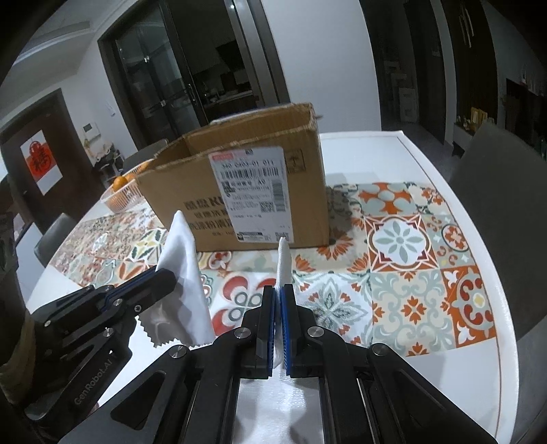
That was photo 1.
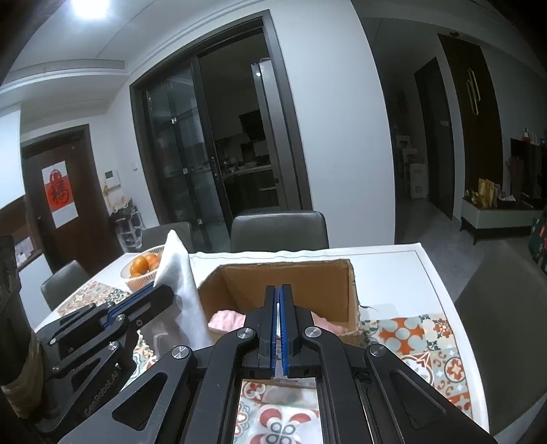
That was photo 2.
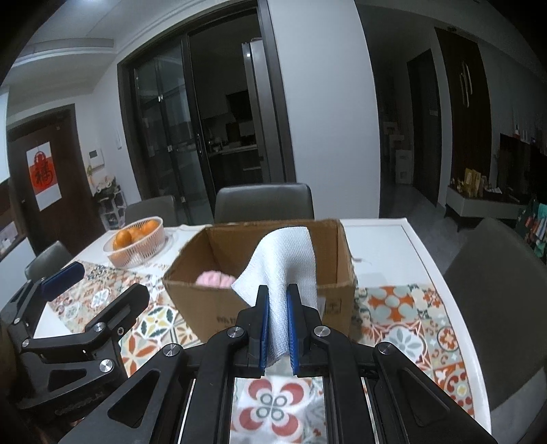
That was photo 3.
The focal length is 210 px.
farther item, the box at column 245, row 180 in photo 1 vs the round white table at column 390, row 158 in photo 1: The round white table
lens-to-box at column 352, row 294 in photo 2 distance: 9.8 inches
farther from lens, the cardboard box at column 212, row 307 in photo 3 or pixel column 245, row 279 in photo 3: The cardboard box at column 212, row 307 in photo 3
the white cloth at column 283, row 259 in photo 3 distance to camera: 5.3 inches
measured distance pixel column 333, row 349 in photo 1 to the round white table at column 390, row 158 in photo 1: 17.6 inches
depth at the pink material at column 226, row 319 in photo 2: 11.5 inches
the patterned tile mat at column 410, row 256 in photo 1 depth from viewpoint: 8.5 inches
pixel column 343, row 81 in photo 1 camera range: 39.5 inches
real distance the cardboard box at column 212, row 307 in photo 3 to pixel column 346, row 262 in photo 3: 6.6 inches
